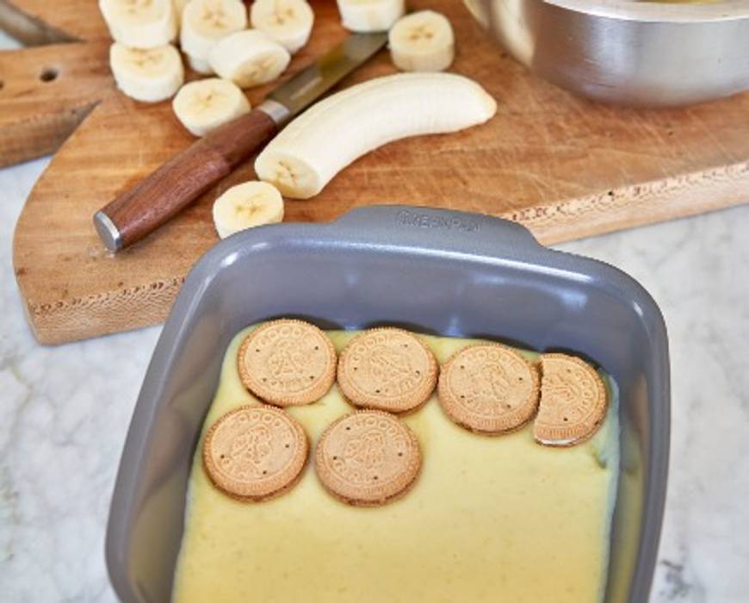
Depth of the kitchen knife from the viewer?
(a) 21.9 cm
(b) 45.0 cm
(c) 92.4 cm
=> c
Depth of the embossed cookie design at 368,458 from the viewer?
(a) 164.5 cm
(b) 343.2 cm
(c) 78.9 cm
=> c
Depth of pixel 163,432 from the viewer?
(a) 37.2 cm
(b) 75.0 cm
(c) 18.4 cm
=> b
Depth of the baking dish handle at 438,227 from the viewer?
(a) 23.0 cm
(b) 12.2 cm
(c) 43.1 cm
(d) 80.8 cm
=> d
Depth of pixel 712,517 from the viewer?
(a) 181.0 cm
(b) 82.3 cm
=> b
